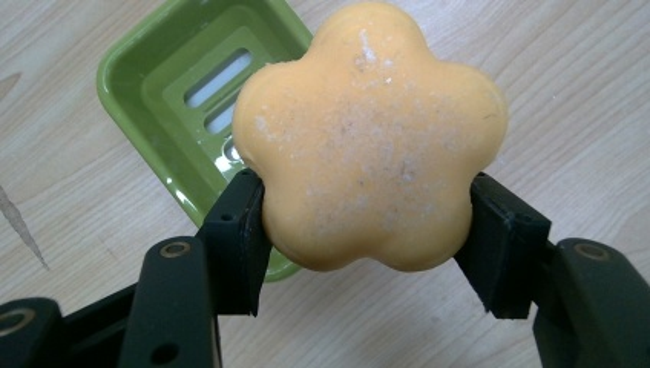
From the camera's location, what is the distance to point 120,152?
0.611 feet

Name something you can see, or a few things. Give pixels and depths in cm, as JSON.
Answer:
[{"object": "green soap dish", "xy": [172, 92], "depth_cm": 17.5}]

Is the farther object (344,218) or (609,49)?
(609,49)

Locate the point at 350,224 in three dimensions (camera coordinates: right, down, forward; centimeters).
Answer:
(0.5, 0.9, 7.3)

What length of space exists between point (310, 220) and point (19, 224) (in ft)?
0.687

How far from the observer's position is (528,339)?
18.1 cm

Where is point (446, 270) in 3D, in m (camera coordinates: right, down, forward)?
(0.066, 0.047, 0.181)

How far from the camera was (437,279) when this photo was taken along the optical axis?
0.182 meters

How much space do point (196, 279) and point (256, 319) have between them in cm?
14.0

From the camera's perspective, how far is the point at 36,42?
18.7 cm

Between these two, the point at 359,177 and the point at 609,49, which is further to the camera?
the point at 609,49

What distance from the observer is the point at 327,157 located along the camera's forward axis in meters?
0.072

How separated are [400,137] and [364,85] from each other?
0.013 m

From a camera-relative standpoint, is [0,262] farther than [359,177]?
Yes

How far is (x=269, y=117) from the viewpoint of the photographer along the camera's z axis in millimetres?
73

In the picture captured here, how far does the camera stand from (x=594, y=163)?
0.580ft

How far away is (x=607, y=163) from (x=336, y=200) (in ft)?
0.599

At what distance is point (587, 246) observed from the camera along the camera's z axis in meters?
0.068
